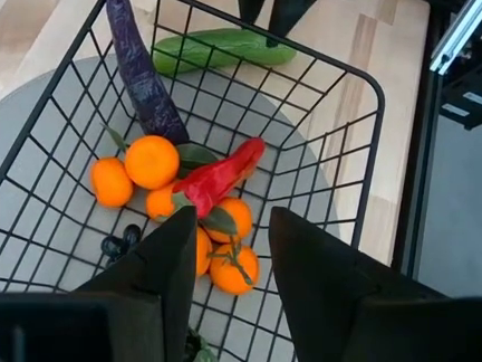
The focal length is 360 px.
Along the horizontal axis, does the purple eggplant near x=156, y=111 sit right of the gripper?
no
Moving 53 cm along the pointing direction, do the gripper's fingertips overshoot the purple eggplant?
yes
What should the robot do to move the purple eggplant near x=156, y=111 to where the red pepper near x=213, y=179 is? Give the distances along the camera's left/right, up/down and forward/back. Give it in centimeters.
right 5.0 / down 5.9 / back 1.6
